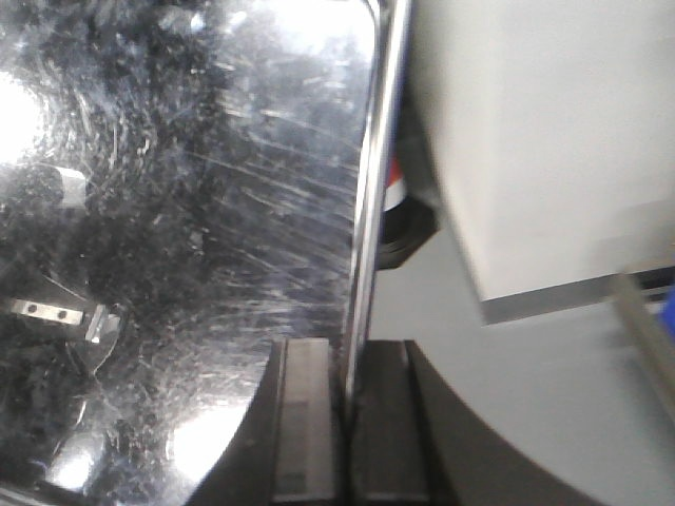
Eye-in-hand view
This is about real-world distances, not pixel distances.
Now find how far point column 297, row 335 is from point column 112, row 130.
=> Approx. 9.1 centimetres
Taking point column 288, row 348 as the closer one, how much farther is point column 644, row 143?
=> Approx. 78.0 centimetres
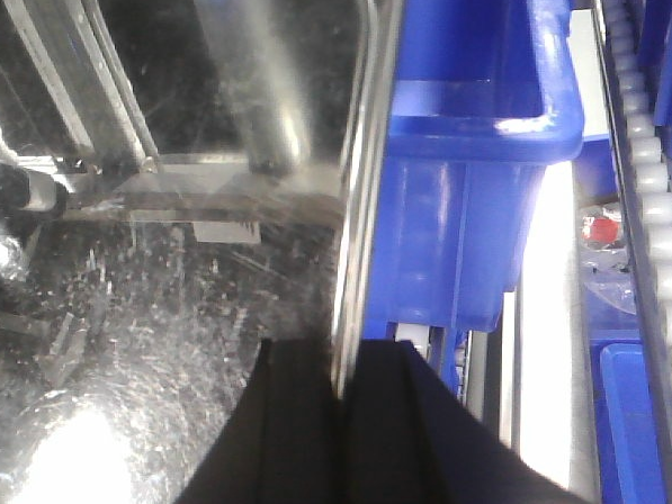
Now find how far point column 317, row 353 is from point column 232, row 392.
=> Approx. 5.6 centimetres
Taking point column 232, row 392 as the closer one, how much farther is point column 86, row 194?
=> Approx. 2.9 centimetres
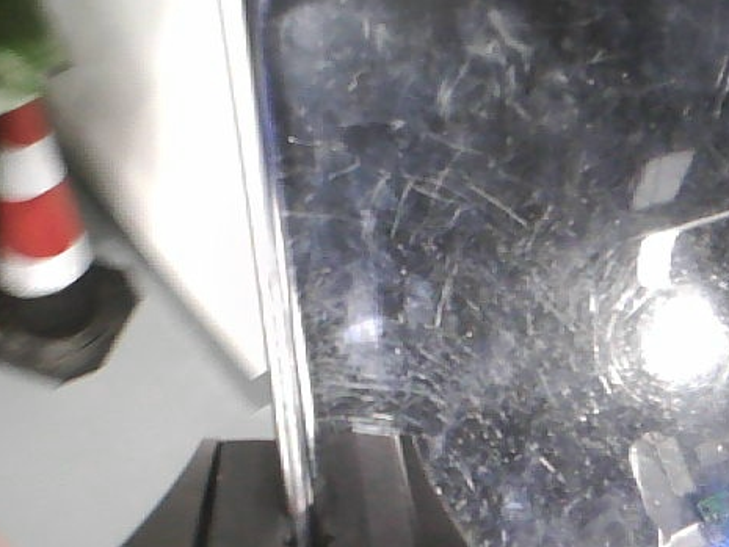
Now find how far point column 637, row 229 is from point column 279, row 411.
=> Approx. 12.5 centimetres
Taking point column 293, row 239 as the closer one, how much farther is point column 701, row 436?
=> Approx. 3.1 centimetres
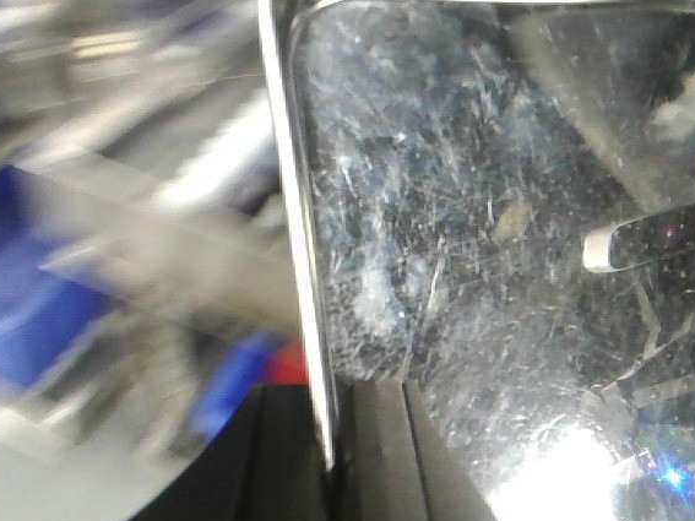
Now find how far point column 604, row 321 is from point column 649, row 465.
=> Approx. 4.2 centimetres
